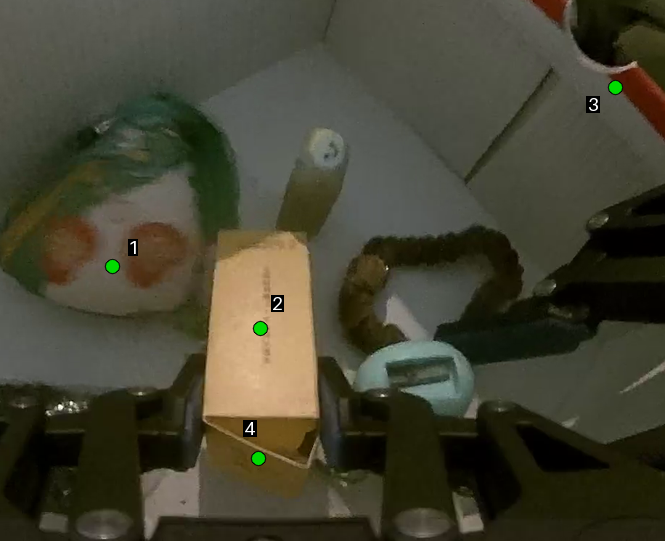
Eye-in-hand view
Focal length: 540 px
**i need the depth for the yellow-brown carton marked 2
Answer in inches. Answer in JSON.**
{"result_in": 5.1}

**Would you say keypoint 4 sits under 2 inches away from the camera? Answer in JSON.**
{"result": false}

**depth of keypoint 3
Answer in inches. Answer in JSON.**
{"result_in": 6.1}

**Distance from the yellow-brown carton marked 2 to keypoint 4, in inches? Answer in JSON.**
{"result_in": 1.2}

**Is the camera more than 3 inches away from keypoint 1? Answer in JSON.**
{"result": true}

